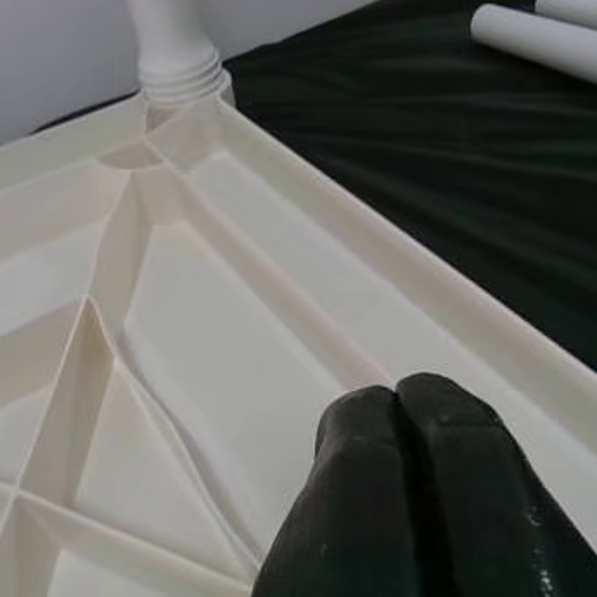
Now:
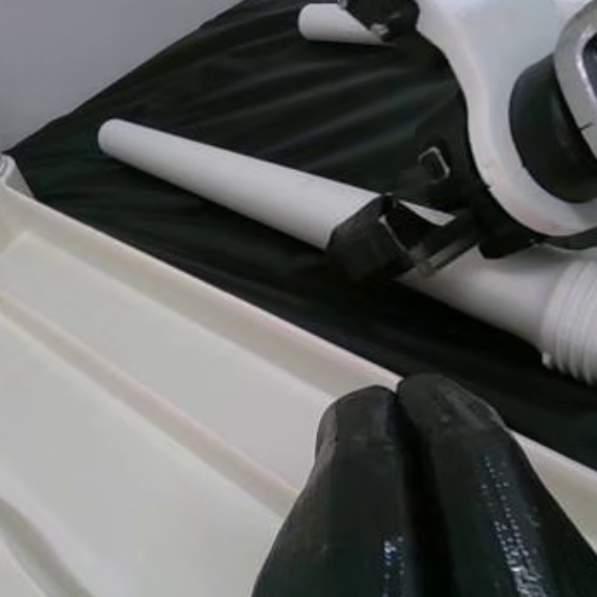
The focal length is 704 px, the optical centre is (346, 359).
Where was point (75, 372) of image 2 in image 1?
[261, 304]
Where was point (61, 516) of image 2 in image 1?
[231, 445]
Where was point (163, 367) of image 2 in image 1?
[355, 323]
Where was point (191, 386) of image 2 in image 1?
[383, 350]
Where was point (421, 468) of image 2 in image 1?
on the gripper
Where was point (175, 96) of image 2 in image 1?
[391, 47]
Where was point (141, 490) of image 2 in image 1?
hidden
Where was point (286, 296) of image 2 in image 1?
[485, 281]
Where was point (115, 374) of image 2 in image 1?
[306, 317]
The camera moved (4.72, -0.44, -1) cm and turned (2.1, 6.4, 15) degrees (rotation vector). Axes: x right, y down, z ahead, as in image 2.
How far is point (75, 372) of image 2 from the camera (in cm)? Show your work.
In image 1: (261, 304)
Lens distortion: small
With the camera's turn undone = (261, 304) rotated by (-2.1, -6.4, -15) degrees = (173, 363)
Disparity in x = 173 - 75 = 98 px
Pixels from centre = 173 - 346 = -173 px
Depth = (focal length * move right - pixels from centre * move ahead) / disparity = (704 * 4.72 - (-173) * (-1)) / 98 = (3322.88 - 173) / 98 = 3149.88 / 98 = 32.1 cm
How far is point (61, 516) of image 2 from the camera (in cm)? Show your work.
In image 1: (231, 445)
Lens distortion: small
With the camera's turn undone = (231, 445) rotated by (-2.1, -6.4, -15) degrees = (179, 511)
Disparity in x = 179 - 61 = 118 px
Pixels from centre = 179 - 346 = -167 px
Depth = (focal length * move right - pixels from centre * move ahead) / disparity = (704 * 4.72 - (-167) * (-1)) / 118 = (3322.88 - 167) / 118 = 3155.88 / 118 = 26.7 cm
